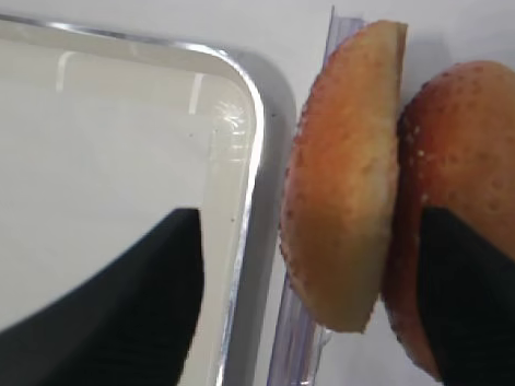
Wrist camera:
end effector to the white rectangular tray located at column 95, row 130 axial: 12 cm
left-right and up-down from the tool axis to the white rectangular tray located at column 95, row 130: left by 10 cm / down by 2 cm
